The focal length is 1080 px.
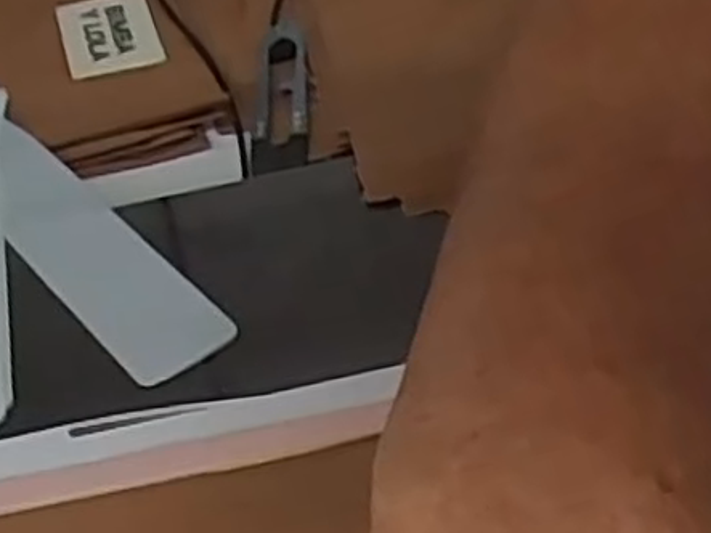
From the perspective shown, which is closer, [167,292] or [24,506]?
[24,506]

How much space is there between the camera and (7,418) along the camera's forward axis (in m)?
0.307

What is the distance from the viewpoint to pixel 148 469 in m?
0.292

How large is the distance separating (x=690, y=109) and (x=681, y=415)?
7.8cm

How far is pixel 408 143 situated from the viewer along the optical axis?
39.4 centimetres

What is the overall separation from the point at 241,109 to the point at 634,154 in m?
0.212

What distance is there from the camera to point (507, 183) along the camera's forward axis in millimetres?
264

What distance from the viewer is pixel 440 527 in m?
0.206

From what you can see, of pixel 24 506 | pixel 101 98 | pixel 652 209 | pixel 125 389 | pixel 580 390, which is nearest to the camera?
pixel 580 390

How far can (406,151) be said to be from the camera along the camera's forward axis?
392 millimetres

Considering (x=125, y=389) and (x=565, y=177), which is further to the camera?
(x=125, y=389)

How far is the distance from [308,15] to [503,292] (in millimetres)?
261

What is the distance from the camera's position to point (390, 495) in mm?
219

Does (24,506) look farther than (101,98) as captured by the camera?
No

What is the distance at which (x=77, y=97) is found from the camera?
44.0 centimetres

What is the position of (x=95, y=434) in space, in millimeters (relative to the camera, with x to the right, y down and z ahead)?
(-74, 48, 302)

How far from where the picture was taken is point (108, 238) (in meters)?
0.358

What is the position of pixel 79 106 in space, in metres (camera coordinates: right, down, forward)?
(-0.112, -0.065, 0.434)

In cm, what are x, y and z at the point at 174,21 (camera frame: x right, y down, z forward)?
(-8.1, -10.9, 47.9)

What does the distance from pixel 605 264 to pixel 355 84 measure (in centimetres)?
20.1

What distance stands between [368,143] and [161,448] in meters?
0.149

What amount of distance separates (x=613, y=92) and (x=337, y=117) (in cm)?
16.2

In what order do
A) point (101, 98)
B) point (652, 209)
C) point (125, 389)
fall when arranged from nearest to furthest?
point (652, 209) < point (125, 389) < point (101, 98)
